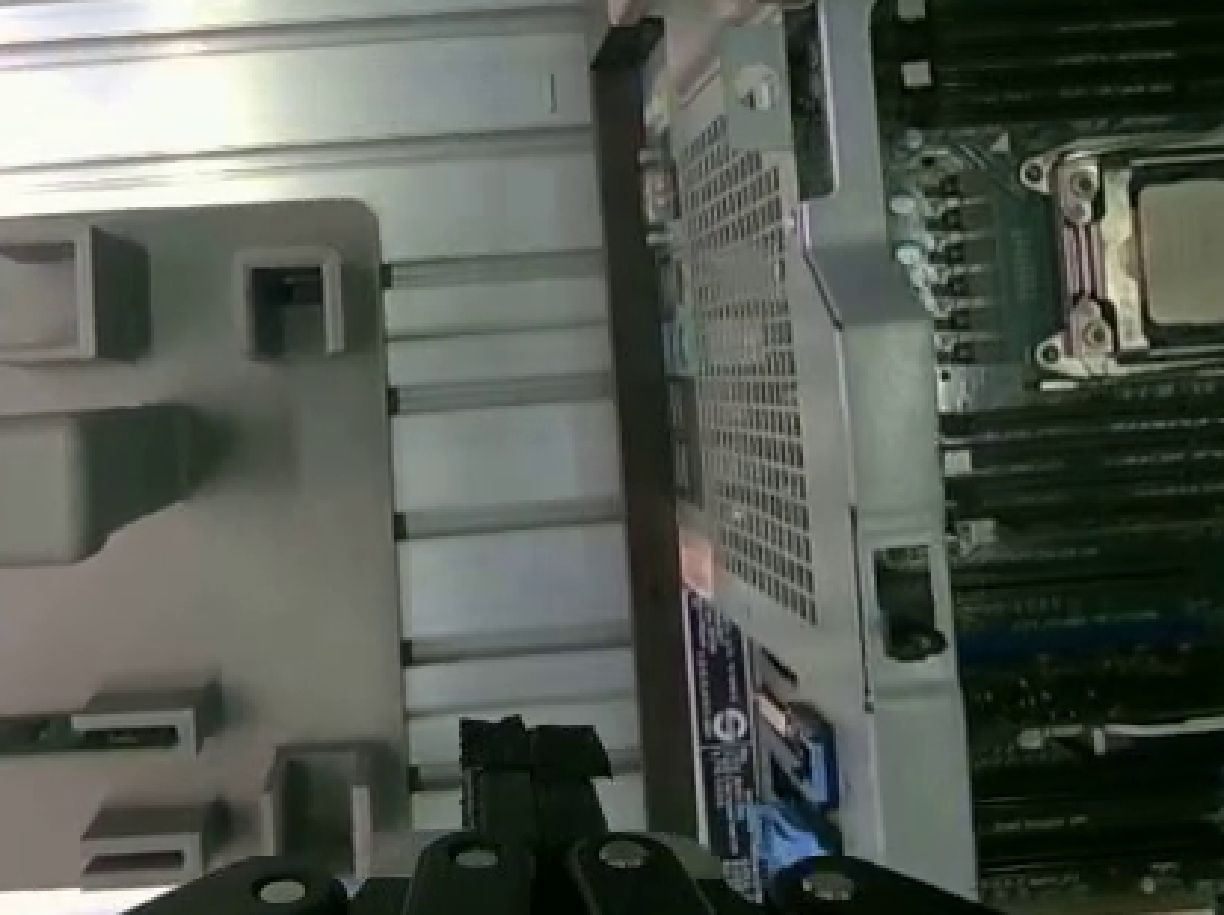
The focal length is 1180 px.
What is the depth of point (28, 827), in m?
0.358
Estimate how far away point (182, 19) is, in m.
0.376
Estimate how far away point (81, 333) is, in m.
0.326
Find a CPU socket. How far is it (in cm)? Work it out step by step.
Pixel: (1192, 235)
Opposite edges: (1181, 134), (1200, 367)
Span in the image = sqrt((1200 - 1181)^2 + (367 - 134)^2) = 234 px
Physical span ≈ 7.2 cm
Distance = focal length * physical span / span in the image = 1180 * 7.2 / 234 = 36.3 cm
